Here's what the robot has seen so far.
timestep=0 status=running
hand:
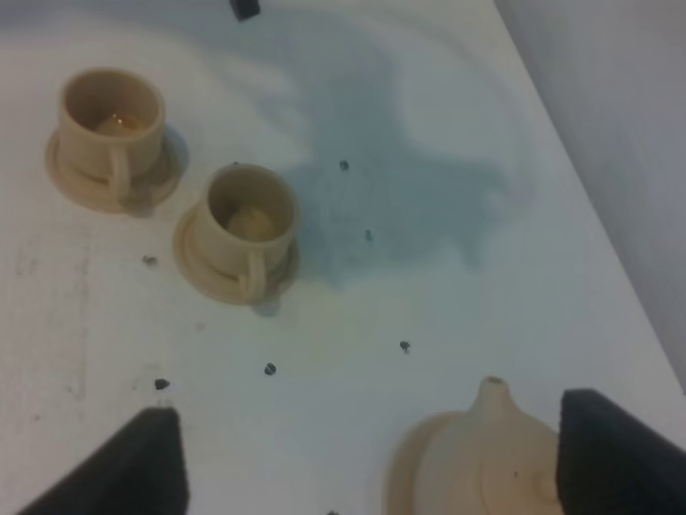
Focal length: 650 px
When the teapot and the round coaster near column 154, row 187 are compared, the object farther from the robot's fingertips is the round coaster.
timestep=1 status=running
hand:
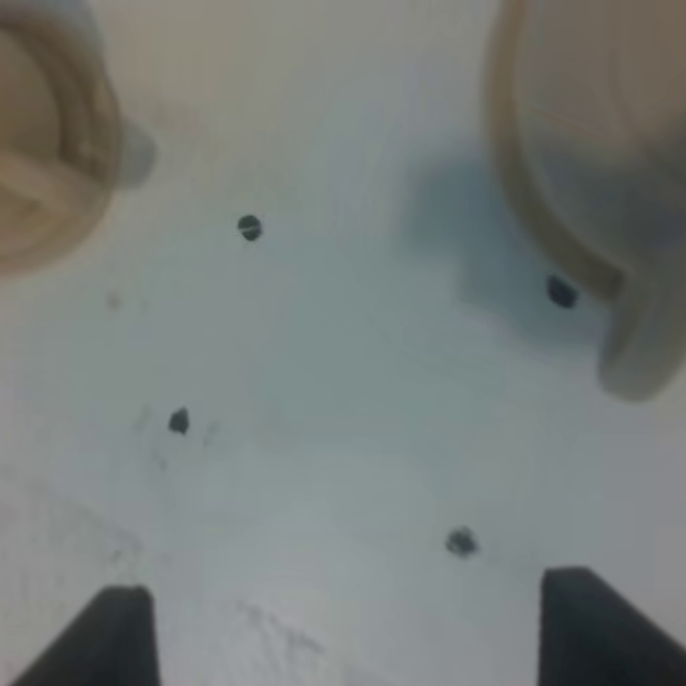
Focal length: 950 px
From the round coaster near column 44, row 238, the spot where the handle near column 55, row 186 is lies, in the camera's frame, 0.3 inches right, 0.4 inches up and 0.7 inches back.
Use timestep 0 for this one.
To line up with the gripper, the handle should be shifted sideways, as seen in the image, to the right.
